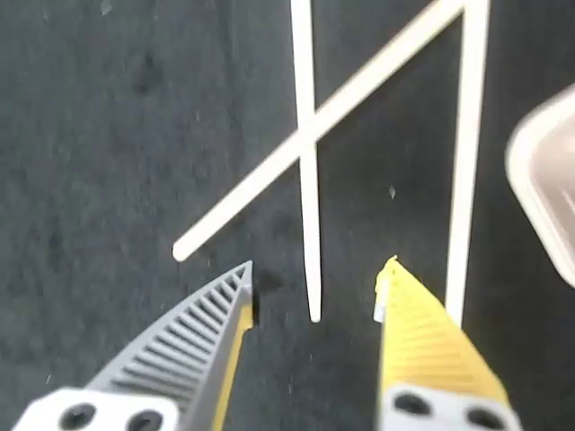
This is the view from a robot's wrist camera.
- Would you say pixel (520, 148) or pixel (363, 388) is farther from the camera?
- pixel (363, 388)
